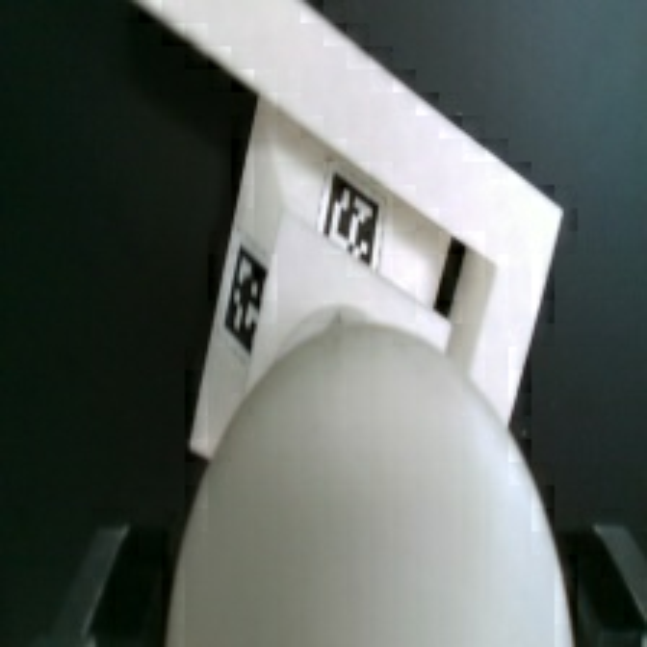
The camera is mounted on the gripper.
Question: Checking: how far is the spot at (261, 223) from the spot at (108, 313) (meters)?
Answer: 0.070 m

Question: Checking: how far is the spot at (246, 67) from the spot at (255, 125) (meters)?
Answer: 0.025 m

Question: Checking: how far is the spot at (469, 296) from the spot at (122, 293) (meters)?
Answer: 0.143 m

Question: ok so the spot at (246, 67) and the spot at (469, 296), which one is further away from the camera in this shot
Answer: The spot at (469, 296)

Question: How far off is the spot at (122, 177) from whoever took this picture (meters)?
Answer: 0.184 m

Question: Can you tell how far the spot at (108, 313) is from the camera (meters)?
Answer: 0.190 m

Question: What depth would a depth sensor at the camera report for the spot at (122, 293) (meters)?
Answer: 0.190 m

